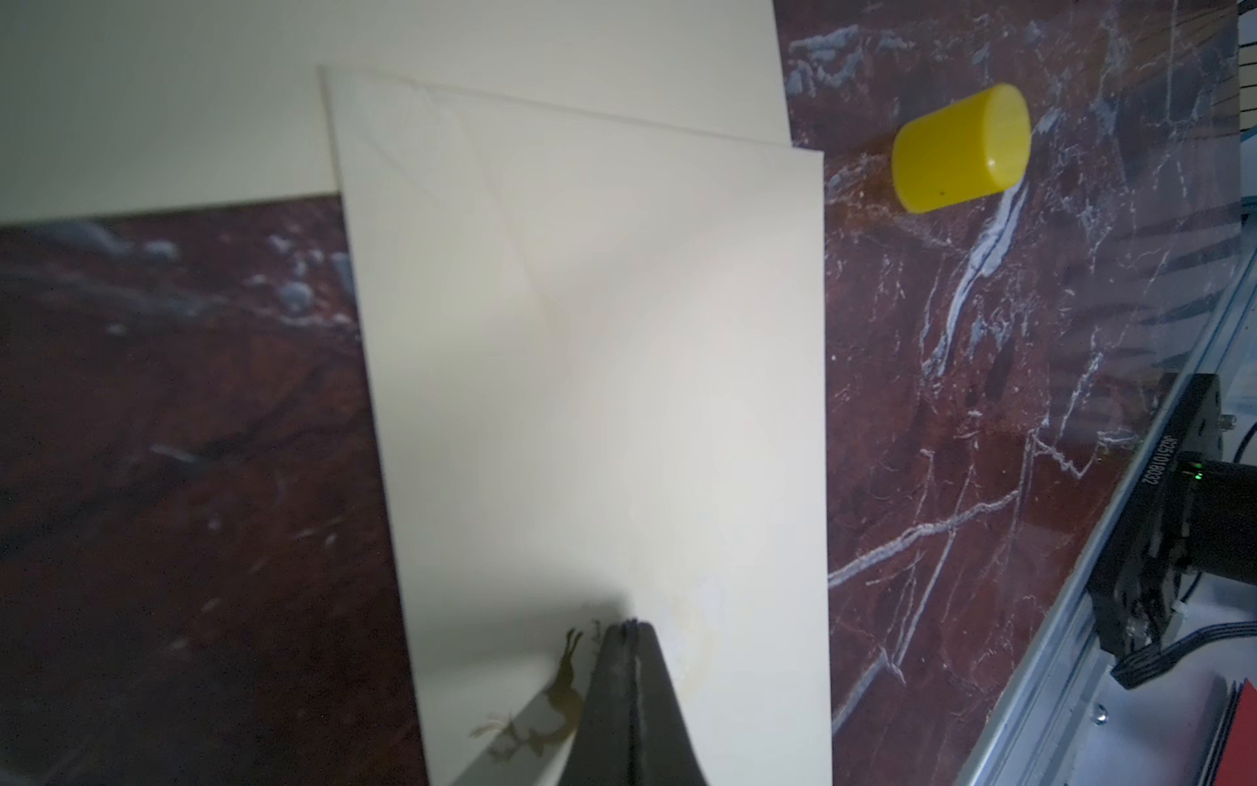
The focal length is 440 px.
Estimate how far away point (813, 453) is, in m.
0.125
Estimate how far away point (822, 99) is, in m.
0.118
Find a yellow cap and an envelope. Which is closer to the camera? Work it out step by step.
Yellow cap: at (962, 151), depth ≈ 11.8 cm
Envelope: at (586, 260), depth ≈ 8.8 cm
Compare the depths: 8.8 < 11.8
Closer to the camera: envelope
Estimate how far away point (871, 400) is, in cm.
13.7
